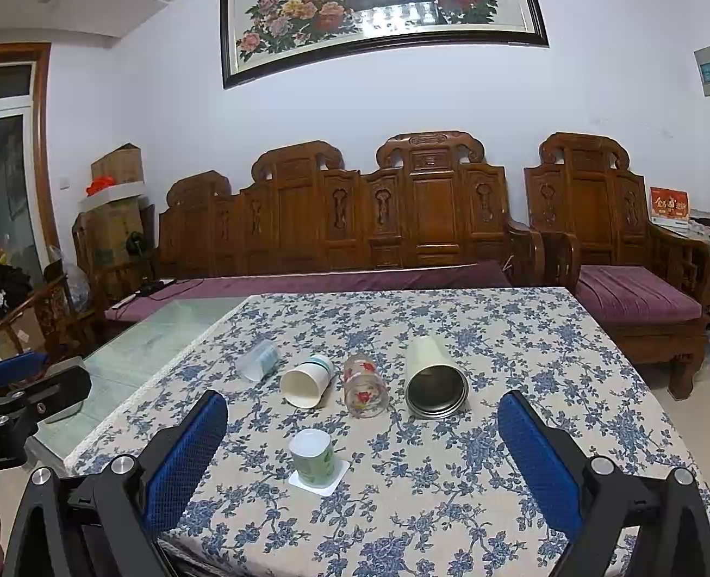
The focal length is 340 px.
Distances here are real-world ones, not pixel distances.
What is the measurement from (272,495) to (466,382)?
0.301 meters

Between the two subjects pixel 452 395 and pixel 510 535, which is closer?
pixel 510 535

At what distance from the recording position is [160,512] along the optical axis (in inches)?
2.35

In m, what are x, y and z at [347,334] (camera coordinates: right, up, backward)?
(-0.018, -0.103, -0.756)

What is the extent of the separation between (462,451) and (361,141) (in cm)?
155.7

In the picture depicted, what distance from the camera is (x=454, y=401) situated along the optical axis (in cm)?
45.9

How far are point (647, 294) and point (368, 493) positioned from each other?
47.62 inches

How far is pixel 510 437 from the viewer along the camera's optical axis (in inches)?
3.86

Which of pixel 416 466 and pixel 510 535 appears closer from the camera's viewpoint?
pixel 510 535

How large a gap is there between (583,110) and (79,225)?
297.6 centimetres

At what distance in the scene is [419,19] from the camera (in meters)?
1.294

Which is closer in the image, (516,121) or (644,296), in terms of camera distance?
(644,296)

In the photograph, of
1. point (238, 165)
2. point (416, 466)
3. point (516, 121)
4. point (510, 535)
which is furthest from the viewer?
point (238, 165)

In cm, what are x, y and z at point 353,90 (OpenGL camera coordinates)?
(-1.2, 102.8, -152.2)

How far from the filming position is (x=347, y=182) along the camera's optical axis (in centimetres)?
163.6

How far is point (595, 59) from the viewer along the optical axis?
43.36 inches

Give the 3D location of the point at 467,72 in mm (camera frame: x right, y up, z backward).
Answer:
(551, 1082, -1347)

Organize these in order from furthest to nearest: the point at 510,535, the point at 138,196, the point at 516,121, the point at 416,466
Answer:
the point at 138,196, the point at 516,121, the point at 416,466, the point at 510,535

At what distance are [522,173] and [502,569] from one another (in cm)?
162.6

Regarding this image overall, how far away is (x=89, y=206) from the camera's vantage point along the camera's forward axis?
1699mm

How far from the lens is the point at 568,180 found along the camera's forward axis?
132.2 cm

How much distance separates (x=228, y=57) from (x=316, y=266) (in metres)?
1.433

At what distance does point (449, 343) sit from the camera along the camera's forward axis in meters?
0.655
